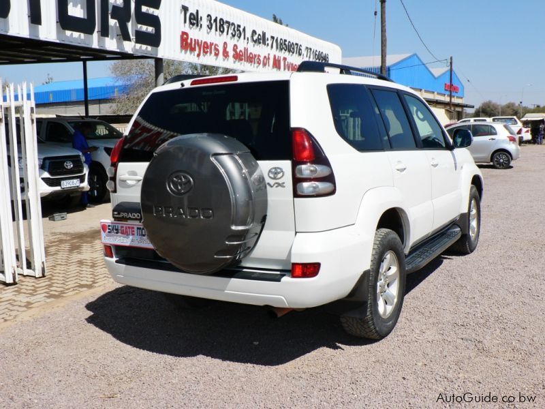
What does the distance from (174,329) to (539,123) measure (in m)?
43.4

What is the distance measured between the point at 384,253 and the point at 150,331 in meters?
2.01

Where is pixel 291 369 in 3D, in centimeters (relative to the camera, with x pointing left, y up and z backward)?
(-13, -113, -375)

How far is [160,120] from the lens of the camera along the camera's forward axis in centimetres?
409

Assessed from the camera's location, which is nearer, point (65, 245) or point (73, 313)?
point (73, 313)

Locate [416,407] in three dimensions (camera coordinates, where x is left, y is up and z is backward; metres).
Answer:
(-0.84, -1.18, -3.18)

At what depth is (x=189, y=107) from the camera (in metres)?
4.00

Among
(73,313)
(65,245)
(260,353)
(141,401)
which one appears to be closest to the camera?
(141,401)

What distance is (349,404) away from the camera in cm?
324

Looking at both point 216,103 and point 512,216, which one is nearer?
point 216,103

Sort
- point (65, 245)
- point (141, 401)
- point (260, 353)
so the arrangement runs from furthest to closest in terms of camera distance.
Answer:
point (65, 245) > point (260, 353) > point (141, 401)

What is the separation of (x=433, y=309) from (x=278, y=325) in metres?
1.39

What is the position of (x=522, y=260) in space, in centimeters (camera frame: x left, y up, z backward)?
(-301, -67, -657)

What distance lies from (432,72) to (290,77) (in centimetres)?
6066

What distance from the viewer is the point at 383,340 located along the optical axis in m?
4.17

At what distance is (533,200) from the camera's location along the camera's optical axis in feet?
38.9

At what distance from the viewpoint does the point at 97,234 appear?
28.7ft

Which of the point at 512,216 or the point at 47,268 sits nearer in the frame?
the point at 47,268

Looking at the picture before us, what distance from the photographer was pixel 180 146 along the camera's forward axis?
136 inches

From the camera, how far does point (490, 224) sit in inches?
352

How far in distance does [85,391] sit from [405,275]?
8.28ft

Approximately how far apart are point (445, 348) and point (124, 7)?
9.86 meters

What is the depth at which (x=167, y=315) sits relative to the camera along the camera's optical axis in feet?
16.0
